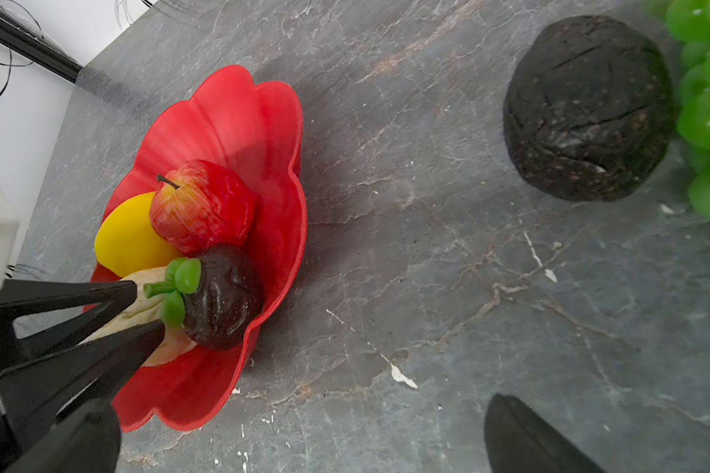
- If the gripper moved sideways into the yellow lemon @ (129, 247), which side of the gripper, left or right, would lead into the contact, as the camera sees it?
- left
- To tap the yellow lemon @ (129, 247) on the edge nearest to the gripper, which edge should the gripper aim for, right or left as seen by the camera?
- right
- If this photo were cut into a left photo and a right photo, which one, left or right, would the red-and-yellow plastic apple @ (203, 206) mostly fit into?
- left
